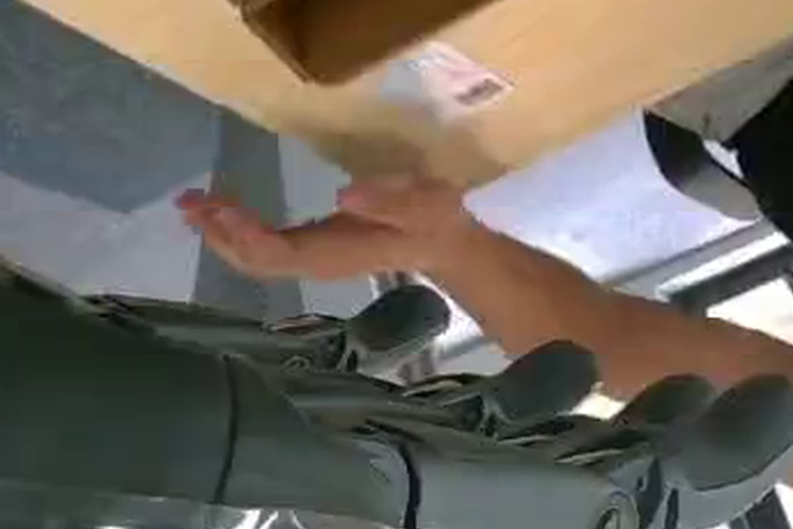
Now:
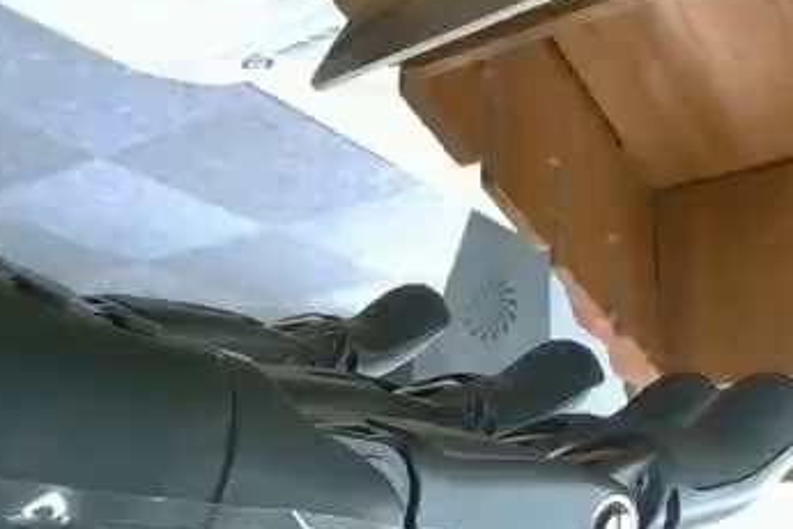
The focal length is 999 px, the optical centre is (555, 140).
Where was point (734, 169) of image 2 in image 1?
out of view
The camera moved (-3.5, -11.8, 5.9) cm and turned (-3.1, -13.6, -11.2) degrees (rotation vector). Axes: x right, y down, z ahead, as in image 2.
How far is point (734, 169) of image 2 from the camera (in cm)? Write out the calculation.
Match in image 1: out of view, so can't triangulate
Estimated depth ≈ 24.2 cm
